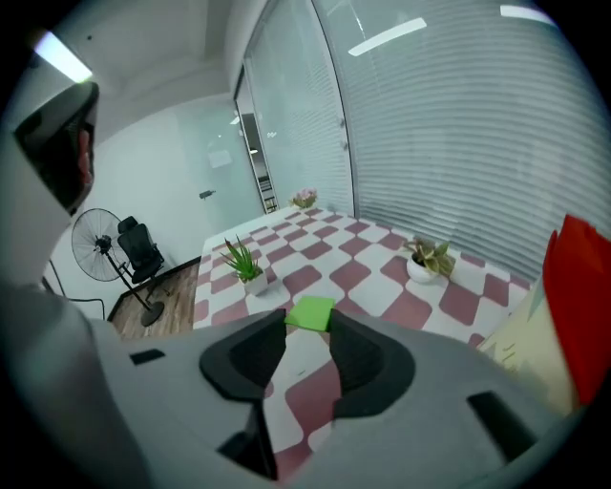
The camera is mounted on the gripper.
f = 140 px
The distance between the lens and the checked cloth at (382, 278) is 26.3 centimeters.
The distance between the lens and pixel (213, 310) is 26.3 centimeters.
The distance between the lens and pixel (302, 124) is 68.9 centimeters.
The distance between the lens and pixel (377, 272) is 27.9 centimeters.
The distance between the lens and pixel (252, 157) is 201.0 centimeters.
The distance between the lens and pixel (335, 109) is 47.7 centimeters.
